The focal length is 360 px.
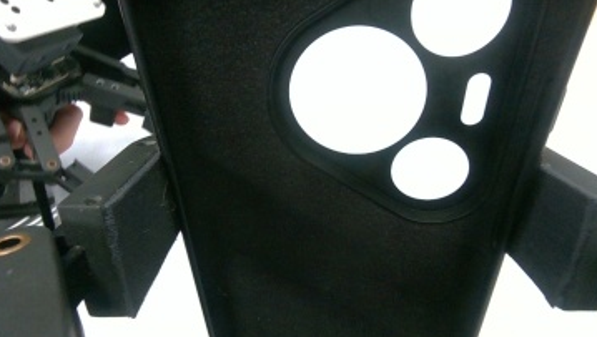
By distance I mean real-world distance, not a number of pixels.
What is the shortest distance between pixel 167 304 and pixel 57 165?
128 millimetres

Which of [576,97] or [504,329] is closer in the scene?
[504,329]

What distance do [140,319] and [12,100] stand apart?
6.97 inches

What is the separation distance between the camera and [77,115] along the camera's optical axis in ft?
0.952

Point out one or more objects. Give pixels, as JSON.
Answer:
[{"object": "case", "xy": [226, 125]}]

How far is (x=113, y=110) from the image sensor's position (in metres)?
0.281

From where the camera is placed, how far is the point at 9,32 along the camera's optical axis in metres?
0.198

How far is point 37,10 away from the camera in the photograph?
0.691 feet

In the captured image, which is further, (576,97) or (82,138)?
(82,138)

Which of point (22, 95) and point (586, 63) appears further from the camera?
point (586, 63)

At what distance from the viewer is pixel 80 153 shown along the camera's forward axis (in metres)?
0.398

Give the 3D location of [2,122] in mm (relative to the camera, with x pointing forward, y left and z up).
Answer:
(220, 179, 28)

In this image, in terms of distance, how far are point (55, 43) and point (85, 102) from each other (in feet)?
0.175

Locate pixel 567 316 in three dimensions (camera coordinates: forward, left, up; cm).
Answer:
(20.8, -15.6, -8.5)

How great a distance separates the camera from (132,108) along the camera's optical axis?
0.279 m

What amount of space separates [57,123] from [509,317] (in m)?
0.342

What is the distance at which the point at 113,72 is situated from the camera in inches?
10.82

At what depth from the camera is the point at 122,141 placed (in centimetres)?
38.8
